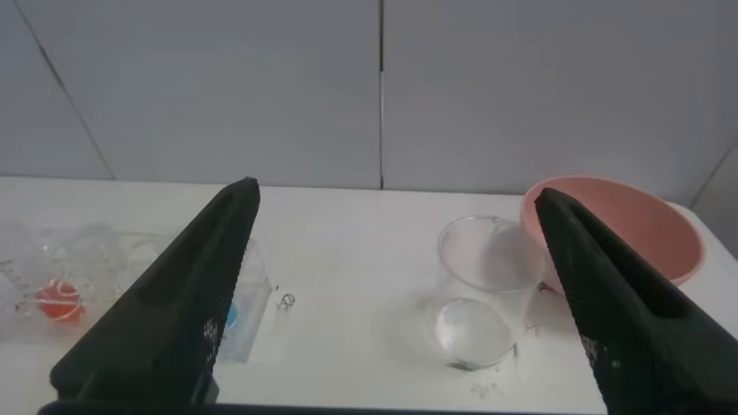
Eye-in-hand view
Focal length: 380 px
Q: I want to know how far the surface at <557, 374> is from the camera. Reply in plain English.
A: It's 12.1 inches away.
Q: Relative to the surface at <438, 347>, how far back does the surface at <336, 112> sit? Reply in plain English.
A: 4.6 inches more distance.
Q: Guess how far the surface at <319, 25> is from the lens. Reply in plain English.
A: Around 15.2 inches.
